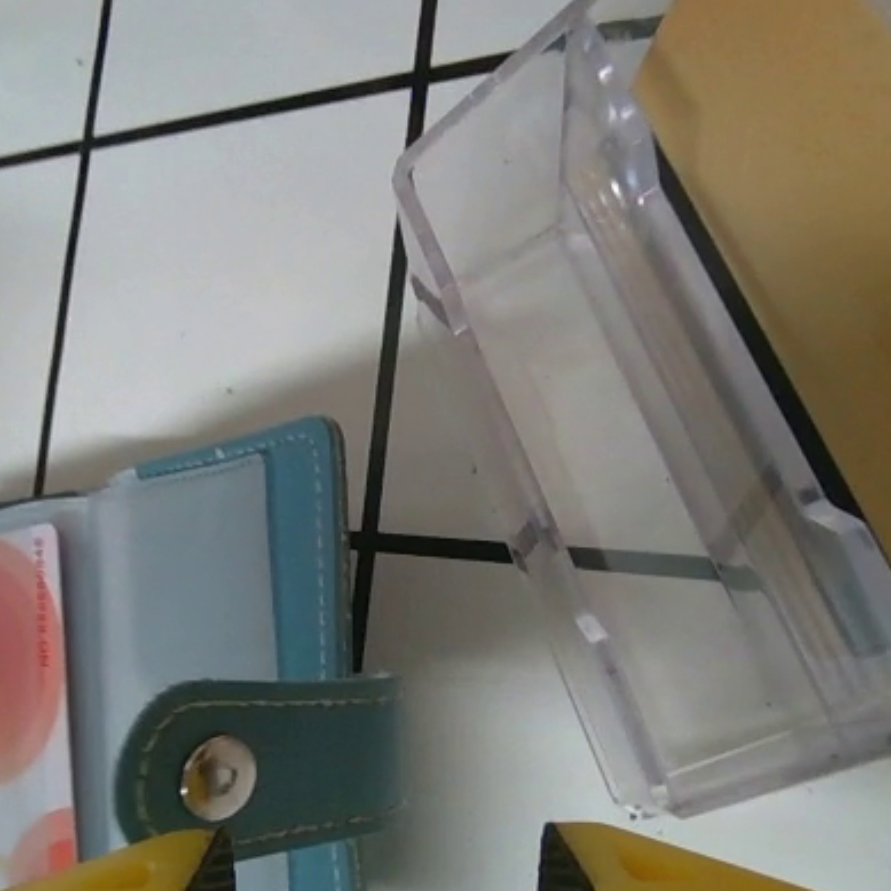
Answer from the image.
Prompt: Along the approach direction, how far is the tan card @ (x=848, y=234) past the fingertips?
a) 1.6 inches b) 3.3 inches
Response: a) 1.6 inches

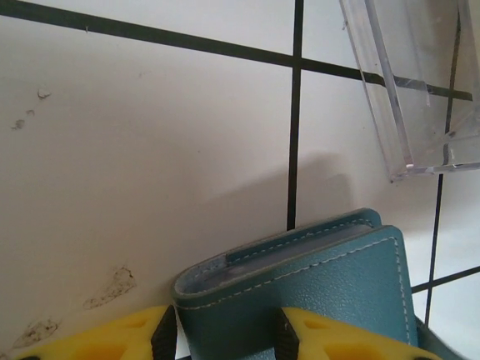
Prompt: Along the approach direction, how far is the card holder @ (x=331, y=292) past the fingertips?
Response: 0.3 inches

